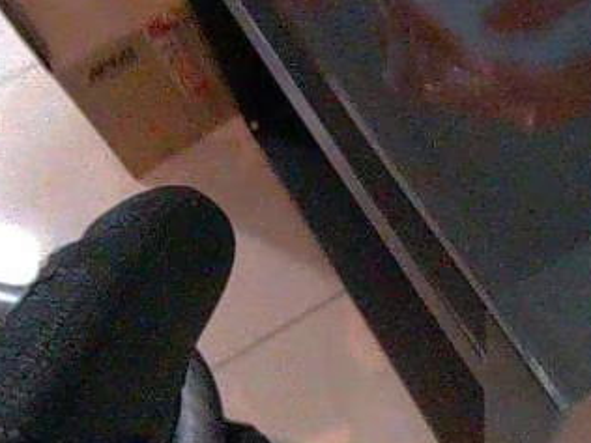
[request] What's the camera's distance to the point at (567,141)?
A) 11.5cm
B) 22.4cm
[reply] B
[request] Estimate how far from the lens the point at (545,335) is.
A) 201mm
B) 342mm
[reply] A
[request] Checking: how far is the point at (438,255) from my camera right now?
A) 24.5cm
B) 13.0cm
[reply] A
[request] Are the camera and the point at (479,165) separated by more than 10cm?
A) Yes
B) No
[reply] A
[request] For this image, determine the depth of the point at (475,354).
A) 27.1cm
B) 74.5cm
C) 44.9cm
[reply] A
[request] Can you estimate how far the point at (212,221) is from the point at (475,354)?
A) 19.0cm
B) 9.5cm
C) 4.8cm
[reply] A
